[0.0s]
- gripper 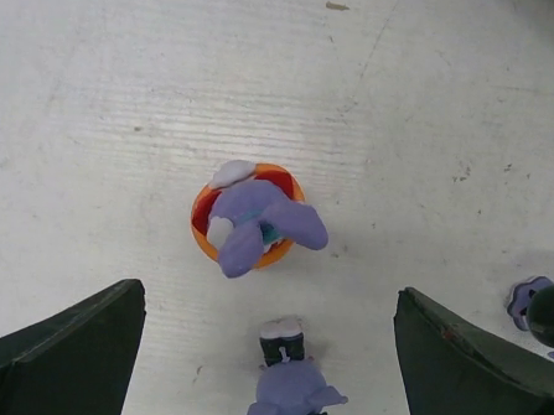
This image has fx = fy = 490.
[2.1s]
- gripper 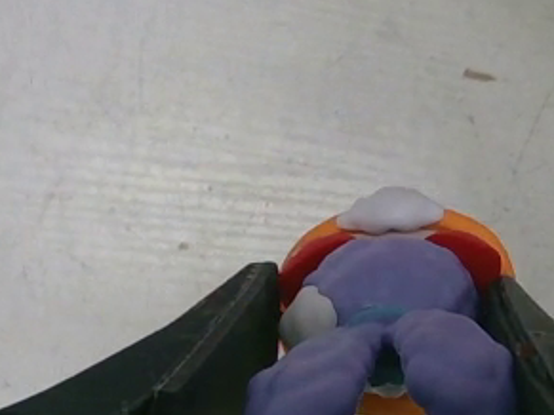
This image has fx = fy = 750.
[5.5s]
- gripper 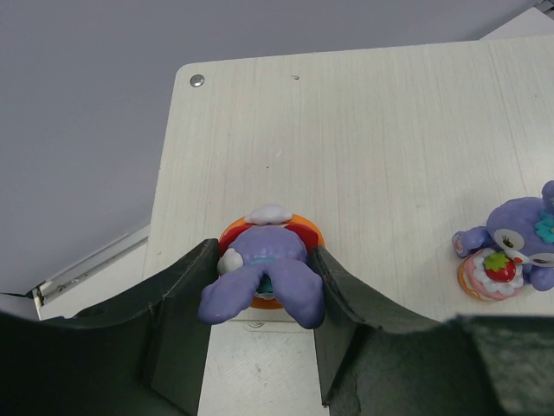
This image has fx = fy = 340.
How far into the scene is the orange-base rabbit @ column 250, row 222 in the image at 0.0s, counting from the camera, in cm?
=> 17.0 centimeters from the camera.
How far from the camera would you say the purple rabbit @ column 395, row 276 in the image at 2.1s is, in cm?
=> Roughly 13.0 centimeters.
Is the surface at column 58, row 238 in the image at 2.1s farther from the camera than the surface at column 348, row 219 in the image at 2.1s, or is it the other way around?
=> Probably the surface at column 58, row 238 in the image at 2.1s.
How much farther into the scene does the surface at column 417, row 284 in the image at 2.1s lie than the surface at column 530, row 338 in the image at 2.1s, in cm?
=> Approximately 2.8 centimeters.
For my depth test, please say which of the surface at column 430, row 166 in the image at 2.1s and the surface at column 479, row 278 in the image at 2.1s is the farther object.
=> I'd go with the surface at column 430, row 166 in the image at 2.1s.
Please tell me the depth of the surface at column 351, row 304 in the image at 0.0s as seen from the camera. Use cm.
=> The depth is 26.6 centimeters.
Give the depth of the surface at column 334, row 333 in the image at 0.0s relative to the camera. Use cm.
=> About 26.6 centimeters from the camera.
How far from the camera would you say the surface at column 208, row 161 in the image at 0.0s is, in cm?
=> I'd estimate 26.4 centimeters.
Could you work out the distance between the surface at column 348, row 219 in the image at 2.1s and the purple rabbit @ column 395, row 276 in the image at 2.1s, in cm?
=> The distance is about 2.4 centimeters.
